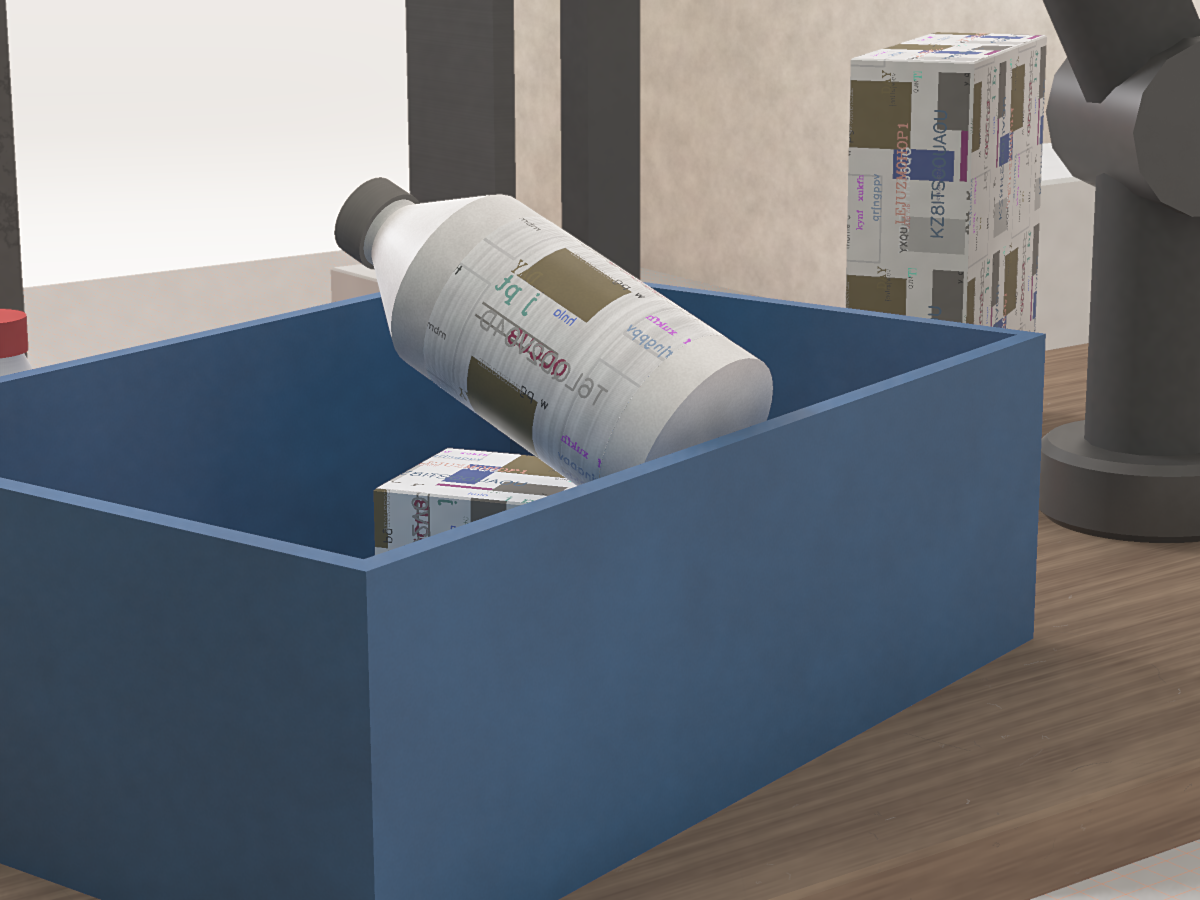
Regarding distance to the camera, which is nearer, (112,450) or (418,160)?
(112,450)

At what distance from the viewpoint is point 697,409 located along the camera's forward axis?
798 mm

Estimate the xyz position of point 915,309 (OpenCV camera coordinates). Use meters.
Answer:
(0.149, -0.066, 1.190)

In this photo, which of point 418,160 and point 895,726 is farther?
point 418,160

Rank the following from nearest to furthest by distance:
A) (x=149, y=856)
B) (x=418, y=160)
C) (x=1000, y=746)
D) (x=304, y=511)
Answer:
(x=149, y=856) → (x=1000, y=746) → (x=304, y=511) → (x=418, y=160)

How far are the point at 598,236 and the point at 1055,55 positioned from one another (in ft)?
6.806

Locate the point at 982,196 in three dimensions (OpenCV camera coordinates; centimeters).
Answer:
(18.1, -12.0, 119.1)

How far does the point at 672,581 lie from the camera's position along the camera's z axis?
76.2 centimetres

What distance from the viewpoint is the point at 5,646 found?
0.742 m

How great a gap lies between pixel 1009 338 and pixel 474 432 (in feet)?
0.837

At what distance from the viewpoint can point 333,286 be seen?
14.510 feet

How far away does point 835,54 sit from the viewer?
5.246 m

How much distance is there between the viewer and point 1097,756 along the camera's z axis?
2.785ft

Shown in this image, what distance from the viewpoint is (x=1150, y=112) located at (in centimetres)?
105.0

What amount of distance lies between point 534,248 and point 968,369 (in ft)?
0.561

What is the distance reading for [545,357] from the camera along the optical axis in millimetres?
809

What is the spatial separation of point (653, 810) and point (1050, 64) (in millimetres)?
4141

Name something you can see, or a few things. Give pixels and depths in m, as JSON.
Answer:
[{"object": "box", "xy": [947, 178], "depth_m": 1.170}]
